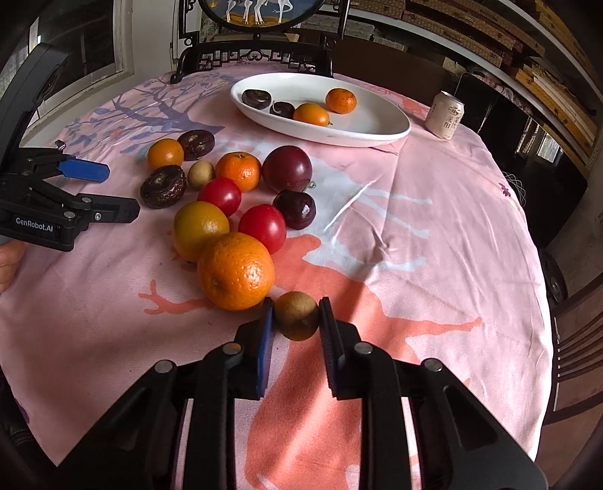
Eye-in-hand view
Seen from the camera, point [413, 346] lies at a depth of 4.8 in.
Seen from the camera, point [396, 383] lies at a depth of 2.3 in.
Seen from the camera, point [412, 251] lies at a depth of 6.6 in.
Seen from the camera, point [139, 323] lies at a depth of 4.3 in.
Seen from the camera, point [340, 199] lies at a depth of 7.5 in.
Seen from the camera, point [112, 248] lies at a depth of 5.3 in.
